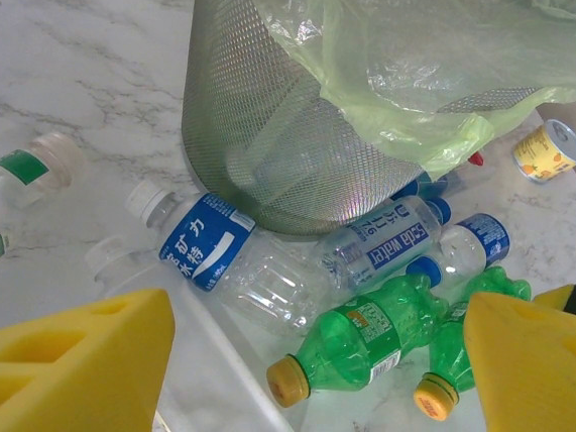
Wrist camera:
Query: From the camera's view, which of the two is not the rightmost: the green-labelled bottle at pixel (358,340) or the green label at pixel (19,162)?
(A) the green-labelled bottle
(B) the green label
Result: (B) the green label
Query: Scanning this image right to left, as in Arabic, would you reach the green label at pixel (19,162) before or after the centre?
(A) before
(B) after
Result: (B) after
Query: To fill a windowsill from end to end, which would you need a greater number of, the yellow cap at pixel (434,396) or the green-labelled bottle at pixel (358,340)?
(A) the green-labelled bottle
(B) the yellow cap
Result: (B) the yellow cap
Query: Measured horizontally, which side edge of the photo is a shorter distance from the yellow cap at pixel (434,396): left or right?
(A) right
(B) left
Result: (A) right
